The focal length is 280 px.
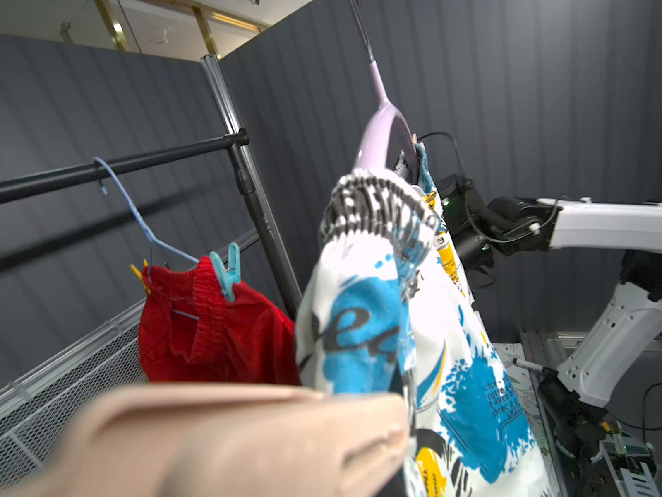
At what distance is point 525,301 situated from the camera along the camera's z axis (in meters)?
0.764

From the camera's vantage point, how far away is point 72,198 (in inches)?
20.35

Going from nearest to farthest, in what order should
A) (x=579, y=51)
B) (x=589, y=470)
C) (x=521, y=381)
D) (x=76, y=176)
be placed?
(x=76, y=176)
(x=589, y=470)
(x=579, y=51)
(x=521, y=381)

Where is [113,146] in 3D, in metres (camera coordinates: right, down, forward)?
(-0.449, -0.197, 0.584)

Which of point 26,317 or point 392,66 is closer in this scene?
point 26,317

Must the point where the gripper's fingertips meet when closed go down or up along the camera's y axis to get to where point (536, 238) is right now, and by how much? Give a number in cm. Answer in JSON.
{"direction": "up", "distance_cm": 6.3}

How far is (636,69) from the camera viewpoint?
511mm

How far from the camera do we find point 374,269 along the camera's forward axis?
0.079 meters

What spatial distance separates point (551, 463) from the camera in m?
0.523

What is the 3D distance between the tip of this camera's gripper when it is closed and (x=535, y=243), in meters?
0.382

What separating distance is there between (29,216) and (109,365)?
265 millimetres

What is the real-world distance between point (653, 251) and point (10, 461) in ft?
2.829

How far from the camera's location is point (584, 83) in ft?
1.791

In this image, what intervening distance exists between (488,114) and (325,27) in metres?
0.433

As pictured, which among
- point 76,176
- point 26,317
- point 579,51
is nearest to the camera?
point 76,176

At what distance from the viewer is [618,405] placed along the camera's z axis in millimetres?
568

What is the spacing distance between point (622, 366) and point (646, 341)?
0.170ft

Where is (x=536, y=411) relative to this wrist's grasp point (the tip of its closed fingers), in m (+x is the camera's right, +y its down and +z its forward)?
(0.456, 0.288, 0.515)

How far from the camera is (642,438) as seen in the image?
20.07 inches

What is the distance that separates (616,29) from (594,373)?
58.0 centimetres

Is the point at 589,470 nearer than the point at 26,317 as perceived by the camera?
No

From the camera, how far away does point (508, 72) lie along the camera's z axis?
0.582 m

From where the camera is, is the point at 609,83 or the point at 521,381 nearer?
the point at 609,83

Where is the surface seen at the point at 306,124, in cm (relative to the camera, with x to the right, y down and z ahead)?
(-6.7, -32.9, 79.1)

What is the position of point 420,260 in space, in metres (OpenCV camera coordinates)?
(0.030, 0.004, 0.094)

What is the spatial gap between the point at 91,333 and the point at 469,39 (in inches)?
36.35

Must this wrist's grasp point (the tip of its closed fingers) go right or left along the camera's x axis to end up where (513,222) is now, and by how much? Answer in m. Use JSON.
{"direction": "right", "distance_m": 0.242}
